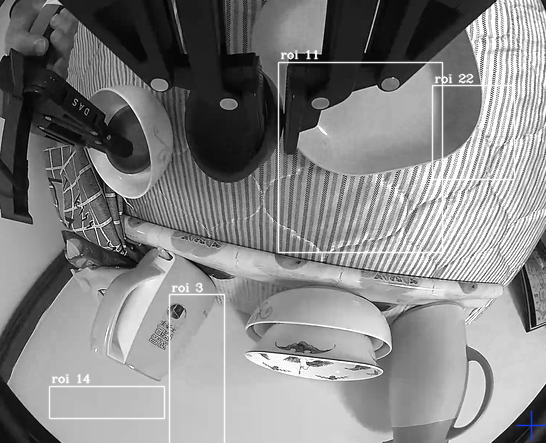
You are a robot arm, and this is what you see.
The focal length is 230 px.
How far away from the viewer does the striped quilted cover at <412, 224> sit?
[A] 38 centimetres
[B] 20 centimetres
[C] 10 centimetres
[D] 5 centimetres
[B]
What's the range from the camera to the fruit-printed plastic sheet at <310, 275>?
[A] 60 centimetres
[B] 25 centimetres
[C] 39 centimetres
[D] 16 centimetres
[B]
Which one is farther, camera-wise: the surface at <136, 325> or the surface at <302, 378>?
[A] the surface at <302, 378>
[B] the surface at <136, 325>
[A]
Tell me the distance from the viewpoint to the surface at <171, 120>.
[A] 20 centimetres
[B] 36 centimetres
[A]
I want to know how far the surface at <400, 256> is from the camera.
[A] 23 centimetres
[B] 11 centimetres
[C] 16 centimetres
[A]
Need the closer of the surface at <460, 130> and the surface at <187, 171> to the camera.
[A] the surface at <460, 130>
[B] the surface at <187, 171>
[A]
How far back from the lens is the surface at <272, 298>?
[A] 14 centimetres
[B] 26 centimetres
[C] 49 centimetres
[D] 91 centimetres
[B]
